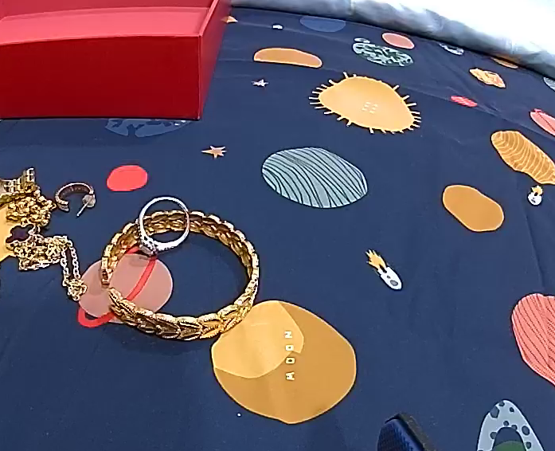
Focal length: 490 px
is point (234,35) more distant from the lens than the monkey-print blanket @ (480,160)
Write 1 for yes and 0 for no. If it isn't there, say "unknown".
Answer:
unknown
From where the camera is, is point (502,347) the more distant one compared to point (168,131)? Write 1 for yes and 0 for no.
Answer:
0
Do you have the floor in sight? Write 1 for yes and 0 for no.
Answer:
0
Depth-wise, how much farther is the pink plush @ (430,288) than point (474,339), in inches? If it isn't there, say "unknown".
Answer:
unknown
